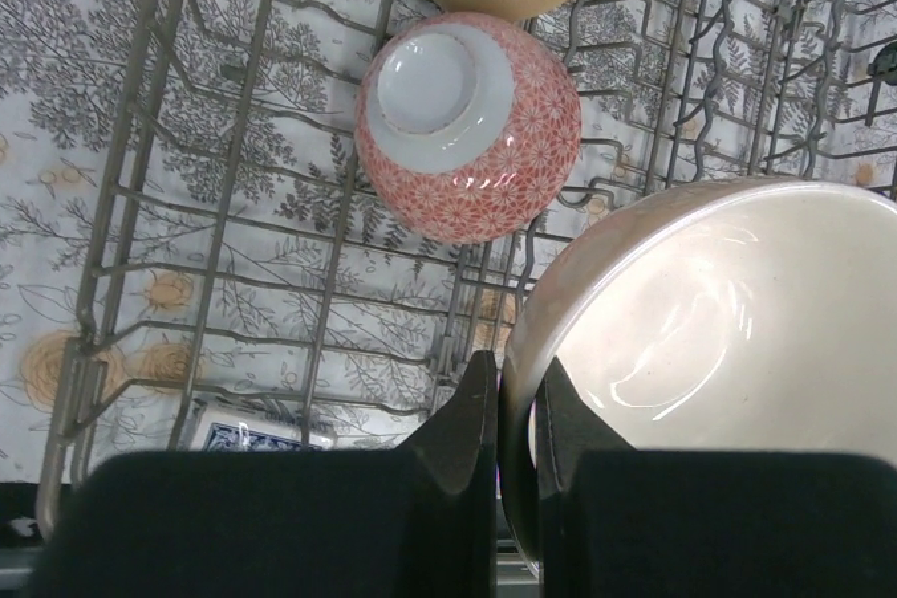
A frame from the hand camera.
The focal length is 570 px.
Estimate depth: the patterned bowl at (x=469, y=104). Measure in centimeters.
Approximately 23.7 cm.

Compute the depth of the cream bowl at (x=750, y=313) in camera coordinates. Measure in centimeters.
Roughly 17.7 cm.

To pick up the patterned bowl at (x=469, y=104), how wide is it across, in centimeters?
10.0 cm, roughly.

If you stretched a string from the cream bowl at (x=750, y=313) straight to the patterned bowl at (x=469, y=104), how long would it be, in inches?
The distance is about 5.5 in.

